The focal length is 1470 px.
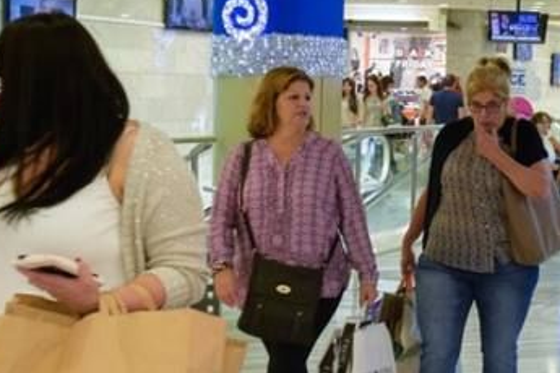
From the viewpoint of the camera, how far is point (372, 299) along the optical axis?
514 cm

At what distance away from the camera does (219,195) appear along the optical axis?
200 inches

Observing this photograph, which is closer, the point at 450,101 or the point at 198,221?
the point at 198,221

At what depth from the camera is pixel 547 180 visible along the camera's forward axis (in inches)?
207

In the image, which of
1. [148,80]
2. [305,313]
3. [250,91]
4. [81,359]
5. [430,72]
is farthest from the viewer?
[430,72]

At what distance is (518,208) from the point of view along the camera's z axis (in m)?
5.23

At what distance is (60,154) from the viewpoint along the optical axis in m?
2.52

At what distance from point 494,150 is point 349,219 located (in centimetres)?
59

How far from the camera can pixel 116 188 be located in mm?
2561

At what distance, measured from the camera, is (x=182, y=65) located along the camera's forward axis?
59.5ft

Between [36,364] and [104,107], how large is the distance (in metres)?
0.48

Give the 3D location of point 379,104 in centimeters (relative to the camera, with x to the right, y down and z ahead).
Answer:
(156, -129, 2310)

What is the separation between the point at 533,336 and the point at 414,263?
3349 millimetres

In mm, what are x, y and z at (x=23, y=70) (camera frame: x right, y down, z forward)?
(-431, -195, 2512)

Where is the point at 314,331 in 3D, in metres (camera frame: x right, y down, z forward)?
(0.11, 0.49, 4.90)

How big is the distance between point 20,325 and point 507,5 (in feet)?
91.0

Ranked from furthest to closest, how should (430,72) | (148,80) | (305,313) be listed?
1. (430,72)
2. (148,80)
3. (305,313)

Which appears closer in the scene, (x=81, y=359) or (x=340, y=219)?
(x=81, y=359)

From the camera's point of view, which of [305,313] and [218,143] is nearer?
[305,313]

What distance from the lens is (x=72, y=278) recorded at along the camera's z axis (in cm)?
234

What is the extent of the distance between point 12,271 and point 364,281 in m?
2.61

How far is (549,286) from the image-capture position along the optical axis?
36.4 feet

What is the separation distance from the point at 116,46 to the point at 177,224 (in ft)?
46.7
